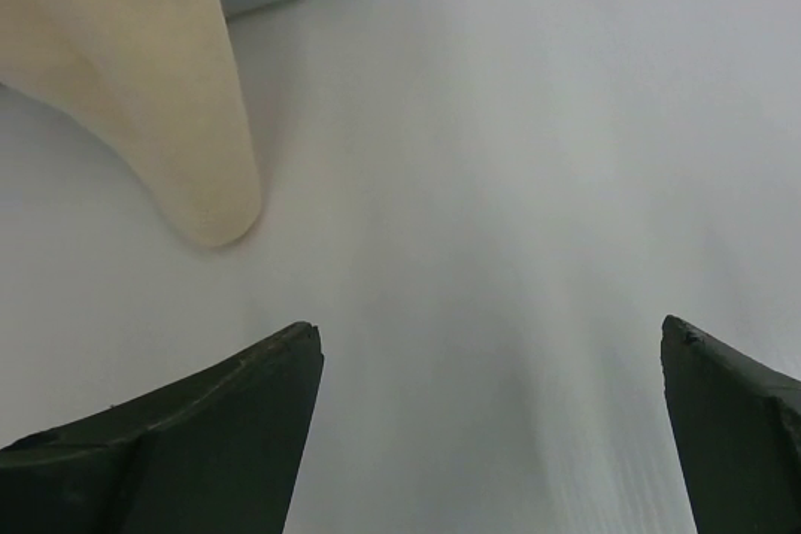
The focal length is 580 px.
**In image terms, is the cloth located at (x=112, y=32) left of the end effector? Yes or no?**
yes

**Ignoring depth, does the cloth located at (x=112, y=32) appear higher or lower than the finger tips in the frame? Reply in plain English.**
The cloth located at (x=112, y=32) is higher in the frame.

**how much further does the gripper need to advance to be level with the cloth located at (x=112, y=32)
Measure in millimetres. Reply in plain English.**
In the gripper's forward direction, the gap from the tips to the cloth located at (x=112, y=32) measures 57 mm.

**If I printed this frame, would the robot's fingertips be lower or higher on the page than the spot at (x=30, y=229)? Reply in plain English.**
The robot's fingertips are lower in the frame.

